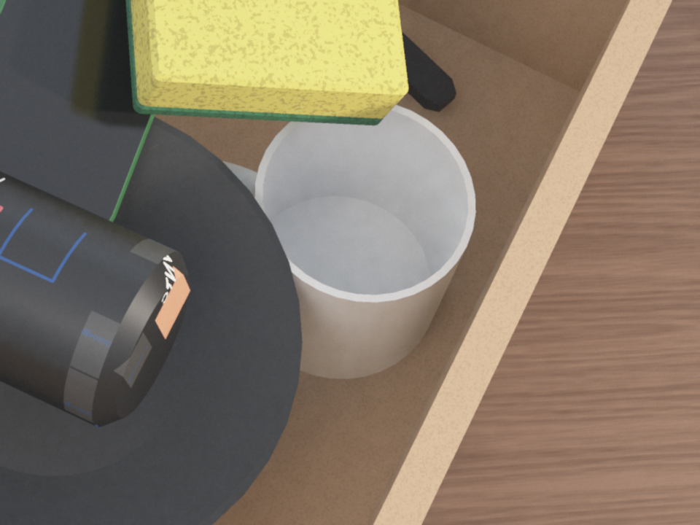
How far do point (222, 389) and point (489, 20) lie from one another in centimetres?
24.0

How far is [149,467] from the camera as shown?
2.223 ft

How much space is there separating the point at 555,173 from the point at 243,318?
137 millimetres

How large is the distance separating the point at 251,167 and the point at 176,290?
20.5cm

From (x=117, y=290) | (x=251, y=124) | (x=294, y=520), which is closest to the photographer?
(x=117, y=290)

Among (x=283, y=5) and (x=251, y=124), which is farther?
(x=251, y=124)

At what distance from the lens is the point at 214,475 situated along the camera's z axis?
672 millimetres

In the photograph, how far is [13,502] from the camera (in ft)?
2.164

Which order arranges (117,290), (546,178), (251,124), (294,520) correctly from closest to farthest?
(117,290) → (546,178) → (294,520) → (251,124)

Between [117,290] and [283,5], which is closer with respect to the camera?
[117,290]

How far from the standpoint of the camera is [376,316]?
2.331 feet

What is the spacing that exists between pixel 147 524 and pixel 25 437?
0.187 ft

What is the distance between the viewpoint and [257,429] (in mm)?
679

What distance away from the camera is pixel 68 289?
1.935ft

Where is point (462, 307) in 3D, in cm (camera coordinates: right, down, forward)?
(4.9, 2.0, 79.8)

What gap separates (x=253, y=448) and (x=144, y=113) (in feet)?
0.427

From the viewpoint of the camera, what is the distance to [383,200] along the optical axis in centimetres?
80.1

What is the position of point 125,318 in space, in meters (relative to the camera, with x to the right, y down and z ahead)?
(-0.073, 0.018, 0.587)

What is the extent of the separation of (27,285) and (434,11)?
0.317m

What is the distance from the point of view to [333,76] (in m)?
0.667

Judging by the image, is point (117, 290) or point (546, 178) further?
point (546, 178)

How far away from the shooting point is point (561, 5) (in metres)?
0.795

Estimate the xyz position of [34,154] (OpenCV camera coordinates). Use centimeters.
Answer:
(-11.6, -4.0, 66.9)
